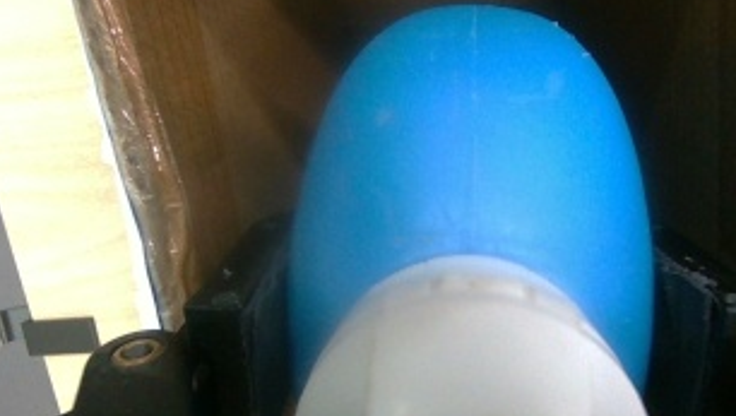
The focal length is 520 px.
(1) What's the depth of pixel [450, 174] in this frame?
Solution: 73 millimetres
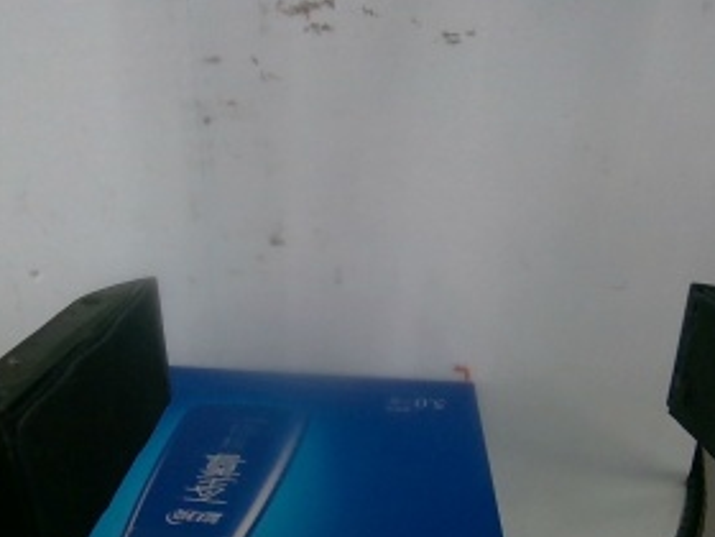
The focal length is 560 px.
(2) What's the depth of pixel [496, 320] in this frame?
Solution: 325 millimetres
